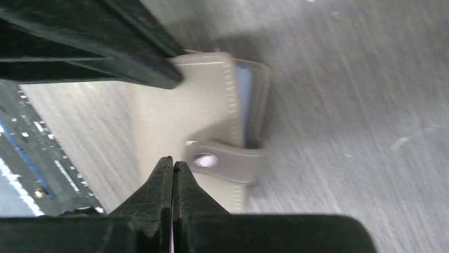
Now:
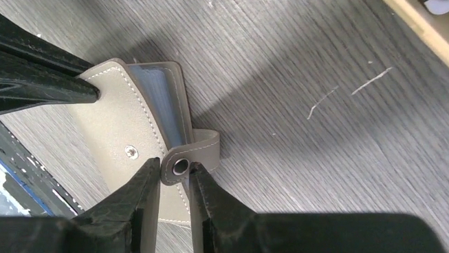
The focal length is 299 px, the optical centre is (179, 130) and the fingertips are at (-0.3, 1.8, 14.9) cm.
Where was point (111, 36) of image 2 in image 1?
[198, 20]
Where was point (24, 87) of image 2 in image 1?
[114, 61]
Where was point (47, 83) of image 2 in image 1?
[146, 63]
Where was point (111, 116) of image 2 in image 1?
[181, 105]
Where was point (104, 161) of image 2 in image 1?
[152, 149]
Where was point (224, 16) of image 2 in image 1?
[345, 29]
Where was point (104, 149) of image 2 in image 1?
[155, 136]
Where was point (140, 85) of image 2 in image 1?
[237, 85]
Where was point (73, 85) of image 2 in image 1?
[166, 70]
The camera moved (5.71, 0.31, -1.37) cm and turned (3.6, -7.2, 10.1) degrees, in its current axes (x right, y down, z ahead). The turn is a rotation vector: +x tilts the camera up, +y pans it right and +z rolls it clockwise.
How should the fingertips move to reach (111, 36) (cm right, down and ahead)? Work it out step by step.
In image 1: (198, 20)
Lens distortion: small
Without the rotation = (198, 20) rotated by (-3.6, 7.2, -10.1) degrees = (217, 35)
Parallax in x = 217 − 111 = 106 px
Pixels from centre = 217 − 179 = 38 px
Depth = (focal length × move right − pixels from centre × move ahead) ÷ parallax = (299 × 5.71 − 38 × (-1.37)) ÷ 106 = (1707.29 − (-52.06)) ÷ 106 = 1759.35 ÷ 106 = 16.6 cm
Right of the camera = (x − centre x) × depth ÷ focal length = (111 − 179) × 16.6 ÷ 299 = -3.8 cm
Down from the camera = (y − centre y) × depth ÷ focal length = (36 − 130) × 16.6 ÷ 299 = -5.2 cm
From the fingertips = (right, down, depth) − fingertips = (-3.8, -5.2, 16.6) − (-0.3, 1.8, 14.9) = (-3.5, -7.0, 1.7) cm
Between the fingers? no
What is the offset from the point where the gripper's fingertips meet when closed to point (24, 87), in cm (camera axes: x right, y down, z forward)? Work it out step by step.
In image 1: (114, 61)
Lens distortion: small
Without the rotation = (114, 61) rotated by (-3.6, 7.2, -10.1) degrees = (144, 90)
Parallax in x = 144 − 24 = 120 px
Pixels from centre = 144 − 179 = -35 px
Depth = (focal length × move right − pixels from centre × move ahead) ÷ parallax = (299 × 5.71 − (-35) × (-1.37)) ÷ 120 = (1707.29 − 47.95) ÷ 120 = 1659.34 ÷ 120 = 13.8 cm
Right of the camera = (x − centre x) × depth ÷ focal length = (24 − 179) × 13.8 ÷ 299 = -7.2 cm
Down from the camera = (y − centre y) × depth ÷ focal length = (87 − 130) × 13.8 ÷ 299 = -2.0 cm
From the fingertips = (right, down, depth) − fingertips = (-7.2, -2.0, 13.8) − (-0.3, 1.8, 14.9) = (-6.9, -3.8, -1.1) cm
Between the fingers? no
